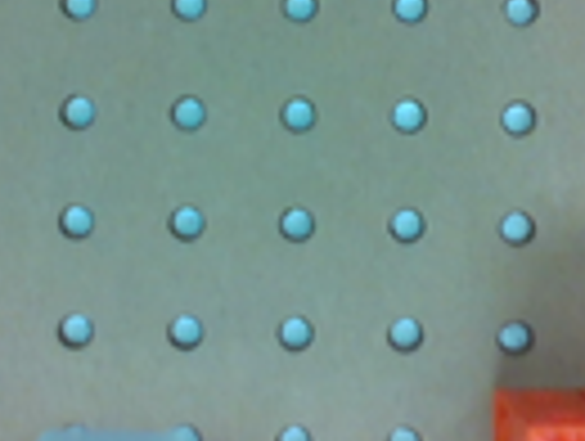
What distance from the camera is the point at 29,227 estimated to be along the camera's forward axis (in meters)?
0.316

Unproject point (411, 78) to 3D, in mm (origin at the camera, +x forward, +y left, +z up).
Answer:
(316, -27, 33)

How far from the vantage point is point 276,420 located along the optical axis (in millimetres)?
323

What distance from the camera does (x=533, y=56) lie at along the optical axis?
31.6cm

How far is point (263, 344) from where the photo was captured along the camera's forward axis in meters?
0.321

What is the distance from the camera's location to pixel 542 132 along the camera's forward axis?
1.044ft

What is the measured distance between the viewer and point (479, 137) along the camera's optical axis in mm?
318

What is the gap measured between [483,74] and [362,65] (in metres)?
0.028

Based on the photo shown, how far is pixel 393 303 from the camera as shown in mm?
321

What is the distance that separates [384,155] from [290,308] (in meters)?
0.041

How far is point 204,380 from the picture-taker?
0.321 meters

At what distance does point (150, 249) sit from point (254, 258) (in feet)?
0.079

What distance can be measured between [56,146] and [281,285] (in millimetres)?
61

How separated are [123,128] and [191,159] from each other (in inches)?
0.67

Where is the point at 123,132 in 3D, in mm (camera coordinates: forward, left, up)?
(315, 39, 20)

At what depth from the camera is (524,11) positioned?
318mm

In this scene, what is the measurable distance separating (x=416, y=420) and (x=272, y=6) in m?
0.101

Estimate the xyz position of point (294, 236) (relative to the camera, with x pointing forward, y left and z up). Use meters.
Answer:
(0.321, -0.001, -0.004)
